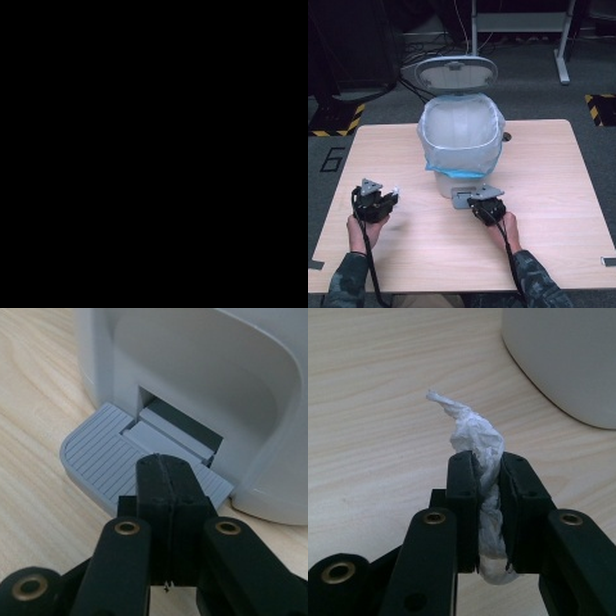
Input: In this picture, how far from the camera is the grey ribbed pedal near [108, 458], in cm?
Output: Approximately 12.2 centimetres.
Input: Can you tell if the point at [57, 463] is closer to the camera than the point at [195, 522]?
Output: no
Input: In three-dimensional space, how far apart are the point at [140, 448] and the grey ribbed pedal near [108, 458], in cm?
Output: Roughly 1.4 centimetres.
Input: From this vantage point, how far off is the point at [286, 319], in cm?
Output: Around 6.5 centimetres.
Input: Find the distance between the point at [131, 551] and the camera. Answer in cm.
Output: Around 6.0 centimetres.
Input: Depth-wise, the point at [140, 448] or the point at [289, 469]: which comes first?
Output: Closer: the point at [289, 469]
